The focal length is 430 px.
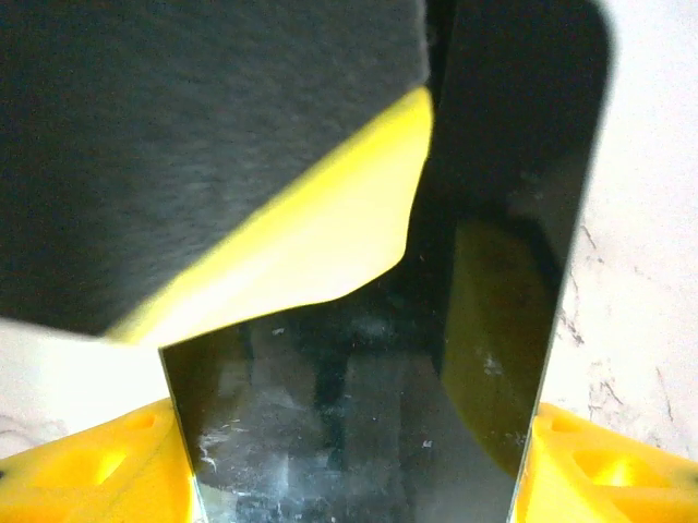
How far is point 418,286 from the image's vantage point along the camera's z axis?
77 millimetres

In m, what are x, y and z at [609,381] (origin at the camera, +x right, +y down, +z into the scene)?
(0.099, 0.044, 0.161)

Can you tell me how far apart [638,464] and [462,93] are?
0.067 m

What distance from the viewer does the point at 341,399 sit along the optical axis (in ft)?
0.277

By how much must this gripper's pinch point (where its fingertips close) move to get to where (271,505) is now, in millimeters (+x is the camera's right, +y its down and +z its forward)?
(-18, 17, 0)

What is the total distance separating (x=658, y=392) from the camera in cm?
16.4

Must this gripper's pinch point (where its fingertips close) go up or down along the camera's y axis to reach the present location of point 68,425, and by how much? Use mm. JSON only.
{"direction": "down", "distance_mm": 19}

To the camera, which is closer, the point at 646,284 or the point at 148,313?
the point at 148,313

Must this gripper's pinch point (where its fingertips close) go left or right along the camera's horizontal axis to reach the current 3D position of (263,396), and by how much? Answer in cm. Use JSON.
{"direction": "left", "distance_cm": 1.7}

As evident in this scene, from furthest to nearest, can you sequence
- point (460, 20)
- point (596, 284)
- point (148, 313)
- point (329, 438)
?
point (596, 284) > point (329, 438) > point (460, 20) > point (148, 313)

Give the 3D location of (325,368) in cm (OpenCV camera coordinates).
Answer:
(-0.4, 2.0, 8.2)

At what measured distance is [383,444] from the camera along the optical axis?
0.286ft

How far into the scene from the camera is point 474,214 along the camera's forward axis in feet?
0.238

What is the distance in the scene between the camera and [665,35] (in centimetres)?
13.5

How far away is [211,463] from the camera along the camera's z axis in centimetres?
9.0

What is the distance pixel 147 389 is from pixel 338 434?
0.088 m

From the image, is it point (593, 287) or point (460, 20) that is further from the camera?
point (593, 287)

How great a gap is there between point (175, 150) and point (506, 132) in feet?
0.177

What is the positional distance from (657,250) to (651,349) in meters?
0.038

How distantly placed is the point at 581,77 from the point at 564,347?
0.117 m

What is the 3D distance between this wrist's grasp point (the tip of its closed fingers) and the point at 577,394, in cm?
11.1

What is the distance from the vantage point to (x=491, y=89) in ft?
0.218

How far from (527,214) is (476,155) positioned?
1.3 centimetres

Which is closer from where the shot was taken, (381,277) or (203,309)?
(203,309)

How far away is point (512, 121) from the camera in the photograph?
0.068m

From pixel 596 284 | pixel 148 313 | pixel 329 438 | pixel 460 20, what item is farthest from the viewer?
pixel 596 284

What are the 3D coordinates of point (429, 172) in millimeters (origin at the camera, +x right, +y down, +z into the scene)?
(13, -15, 70)
